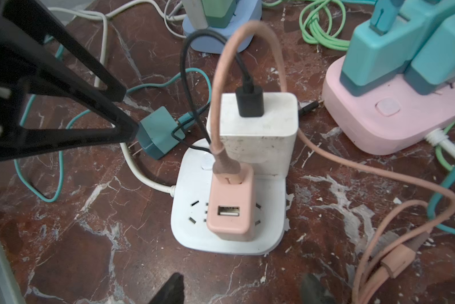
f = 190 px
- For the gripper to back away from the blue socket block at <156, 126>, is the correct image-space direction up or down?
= down
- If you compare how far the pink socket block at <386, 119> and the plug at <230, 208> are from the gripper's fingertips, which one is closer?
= plug
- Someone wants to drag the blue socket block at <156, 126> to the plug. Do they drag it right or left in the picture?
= right
